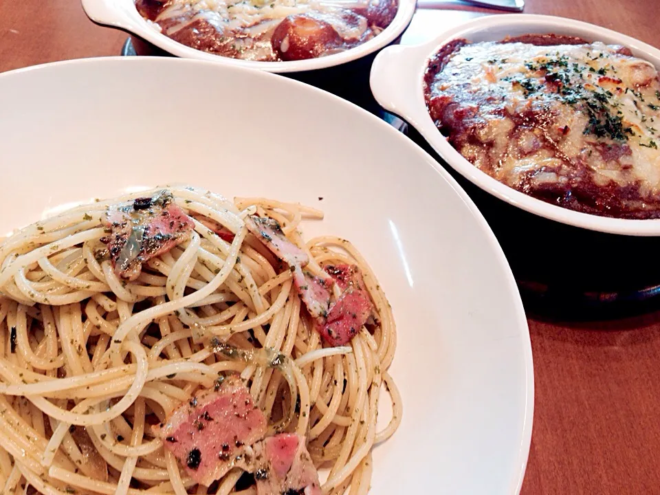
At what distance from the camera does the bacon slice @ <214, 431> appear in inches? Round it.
9

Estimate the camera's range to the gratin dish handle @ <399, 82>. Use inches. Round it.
13

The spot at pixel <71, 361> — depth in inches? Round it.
10

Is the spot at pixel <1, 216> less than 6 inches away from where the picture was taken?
no

